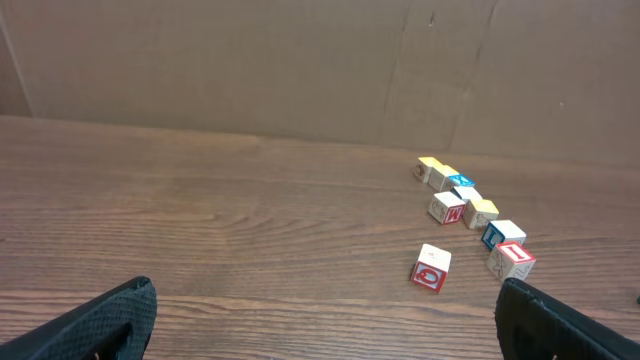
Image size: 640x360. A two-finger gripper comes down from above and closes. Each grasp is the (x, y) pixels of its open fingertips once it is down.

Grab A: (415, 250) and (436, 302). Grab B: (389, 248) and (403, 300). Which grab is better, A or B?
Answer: A

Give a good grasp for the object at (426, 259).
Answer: [[405, 263], [454, 283]]

